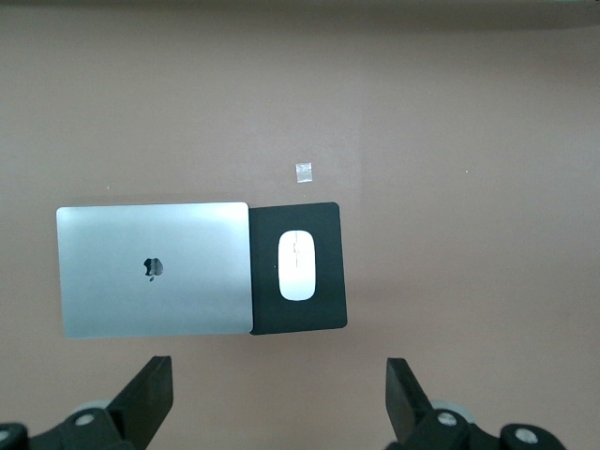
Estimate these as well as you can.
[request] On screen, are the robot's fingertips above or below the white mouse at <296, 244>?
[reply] Below
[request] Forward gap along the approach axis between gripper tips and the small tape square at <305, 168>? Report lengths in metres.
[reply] Approximately 0.432 m
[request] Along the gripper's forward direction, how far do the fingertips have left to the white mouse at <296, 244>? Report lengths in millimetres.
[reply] Approximately 422 mm
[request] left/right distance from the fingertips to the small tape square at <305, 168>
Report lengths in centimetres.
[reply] 1.3 cm right
